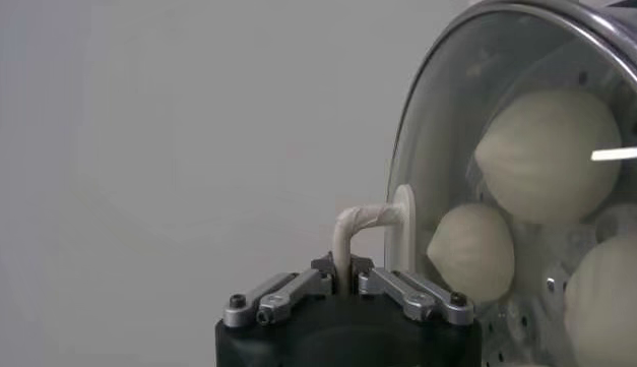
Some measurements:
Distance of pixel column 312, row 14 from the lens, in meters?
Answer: Relative to the camera, pixel column 312, row 14 sits at a depth of 0.51 meters.
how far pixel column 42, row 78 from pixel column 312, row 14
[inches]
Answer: The Euclidean distance from pixel column 42, row 78 to pixel column 312, row 14 measures 16 inches.
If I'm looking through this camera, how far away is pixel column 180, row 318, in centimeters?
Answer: Pixel column 180, row 318 lies at roughly 50 centimeters from the camera.
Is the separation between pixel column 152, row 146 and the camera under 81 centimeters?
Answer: Yes
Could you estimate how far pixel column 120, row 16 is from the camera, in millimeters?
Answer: The estimated depth of pixel column 120, row 16 from the camera is 485 millimeters.
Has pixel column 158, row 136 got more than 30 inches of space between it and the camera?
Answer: No
